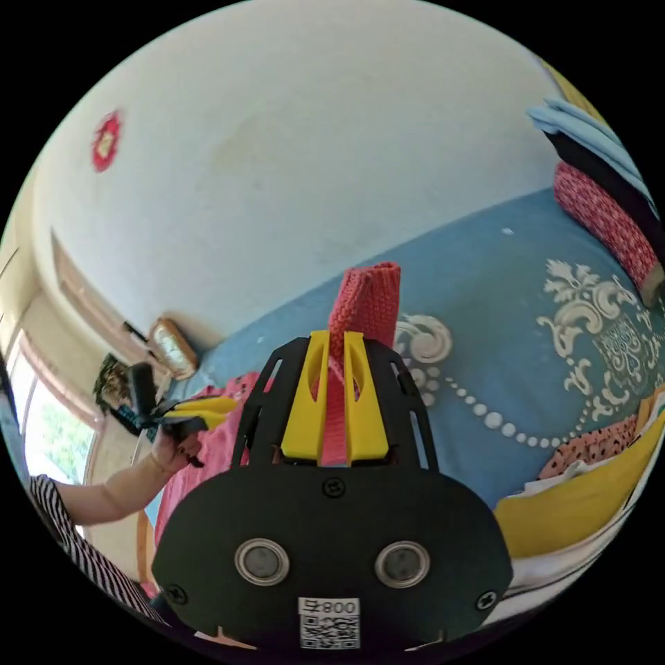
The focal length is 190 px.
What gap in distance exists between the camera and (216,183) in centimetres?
36.2

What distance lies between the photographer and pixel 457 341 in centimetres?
26.8

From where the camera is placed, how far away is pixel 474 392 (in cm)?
21.5

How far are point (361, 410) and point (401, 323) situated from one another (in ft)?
1.016

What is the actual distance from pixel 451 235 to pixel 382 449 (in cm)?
53.6

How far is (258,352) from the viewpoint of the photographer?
25.05 inches

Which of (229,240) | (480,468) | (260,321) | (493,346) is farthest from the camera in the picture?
(260,321)

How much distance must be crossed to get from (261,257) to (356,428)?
24.12 inches

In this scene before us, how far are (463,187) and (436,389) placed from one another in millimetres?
524

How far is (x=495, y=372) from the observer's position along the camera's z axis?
20.8 cm

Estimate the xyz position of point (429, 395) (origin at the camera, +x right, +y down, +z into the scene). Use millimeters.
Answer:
(135, 82, 251)

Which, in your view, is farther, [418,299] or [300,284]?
[300,284]

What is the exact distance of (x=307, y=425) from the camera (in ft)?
0.221

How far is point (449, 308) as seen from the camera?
1.008 ft

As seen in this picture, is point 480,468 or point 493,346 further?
point 493,346

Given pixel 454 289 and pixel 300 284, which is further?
pixel 300 284

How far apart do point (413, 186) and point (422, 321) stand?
358 mm

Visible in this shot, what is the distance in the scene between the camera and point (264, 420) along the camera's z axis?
67 millimetres

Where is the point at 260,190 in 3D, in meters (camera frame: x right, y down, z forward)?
(-0.194, -0.381, 0.393)

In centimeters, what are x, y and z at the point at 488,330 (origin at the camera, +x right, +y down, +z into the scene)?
(23.6, -1.2, 24.2)

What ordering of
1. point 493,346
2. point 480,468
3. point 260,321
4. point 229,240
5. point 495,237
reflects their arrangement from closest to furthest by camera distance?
point 480,468 < point 493,346 < point 495,237 < point 229,240 < point 260,321

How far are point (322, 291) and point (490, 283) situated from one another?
0.465m

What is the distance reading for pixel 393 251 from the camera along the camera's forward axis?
19.90 inches
